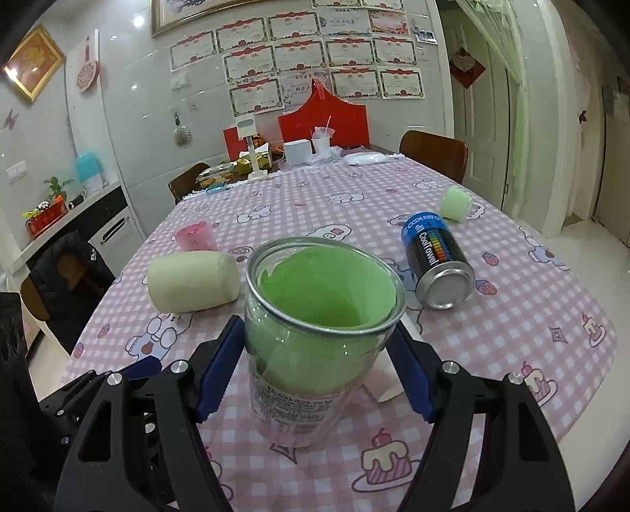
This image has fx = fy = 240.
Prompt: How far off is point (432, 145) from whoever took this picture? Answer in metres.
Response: 0.778 metres.

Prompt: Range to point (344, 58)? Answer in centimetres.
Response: 97.1 centimetres.

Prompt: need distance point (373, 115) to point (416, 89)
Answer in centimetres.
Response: 34.3 centimetres.

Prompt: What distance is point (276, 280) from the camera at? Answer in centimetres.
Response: 11.8 centimetres.

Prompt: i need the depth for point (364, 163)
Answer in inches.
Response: 28.9 inches.

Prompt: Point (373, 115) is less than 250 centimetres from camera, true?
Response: Yes.

